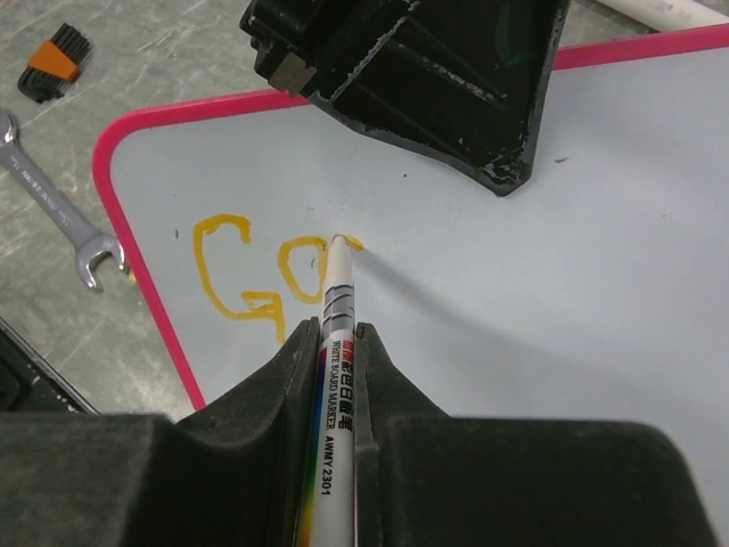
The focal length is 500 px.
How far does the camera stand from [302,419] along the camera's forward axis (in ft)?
0.306

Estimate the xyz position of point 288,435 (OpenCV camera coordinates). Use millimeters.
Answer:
(-13, 27, 82)

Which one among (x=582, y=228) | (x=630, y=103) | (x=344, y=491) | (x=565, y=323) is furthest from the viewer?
(x=565, y=323)

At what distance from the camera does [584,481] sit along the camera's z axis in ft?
0.104

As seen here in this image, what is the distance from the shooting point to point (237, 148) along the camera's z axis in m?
0.166

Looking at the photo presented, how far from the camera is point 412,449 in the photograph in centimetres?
3.3

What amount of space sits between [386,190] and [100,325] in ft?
1.016

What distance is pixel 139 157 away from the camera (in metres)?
0.170

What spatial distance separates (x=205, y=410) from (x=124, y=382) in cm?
33.4

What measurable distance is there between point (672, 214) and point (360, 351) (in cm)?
12.8

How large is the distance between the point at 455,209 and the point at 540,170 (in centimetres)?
3.1

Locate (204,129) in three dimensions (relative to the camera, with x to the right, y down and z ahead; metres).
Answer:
(-0.053, -0.048, 0.164)

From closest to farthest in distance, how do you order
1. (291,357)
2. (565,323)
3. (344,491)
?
(344,491) < (291,357) < (565,323)

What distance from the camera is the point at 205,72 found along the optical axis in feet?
1.407

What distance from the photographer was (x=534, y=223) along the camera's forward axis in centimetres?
17.5

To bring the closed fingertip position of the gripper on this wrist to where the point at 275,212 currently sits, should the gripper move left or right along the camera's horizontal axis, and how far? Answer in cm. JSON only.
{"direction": "left", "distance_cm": 2.4}

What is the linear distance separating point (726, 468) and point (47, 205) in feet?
1.638

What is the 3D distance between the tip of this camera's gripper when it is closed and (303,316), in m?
0.054

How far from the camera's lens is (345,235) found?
181 millimetres

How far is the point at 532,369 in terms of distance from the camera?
20.9 cm

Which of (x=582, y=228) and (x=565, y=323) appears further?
(x=565, y=323)

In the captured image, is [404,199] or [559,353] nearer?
[404,199]

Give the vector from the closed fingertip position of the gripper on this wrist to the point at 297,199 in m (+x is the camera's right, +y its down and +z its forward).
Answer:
(-0.016, -0.044, 0.025)

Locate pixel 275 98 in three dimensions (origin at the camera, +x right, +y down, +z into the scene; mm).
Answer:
(-29, -56, 158)

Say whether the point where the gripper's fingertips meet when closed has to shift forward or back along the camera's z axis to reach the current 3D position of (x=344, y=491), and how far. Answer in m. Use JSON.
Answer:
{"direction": "back", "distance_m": 0.067}

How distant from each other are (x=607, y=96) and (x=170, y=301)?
175mm

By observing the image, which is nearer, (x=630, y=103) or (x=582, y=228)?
(x=630, y=103)
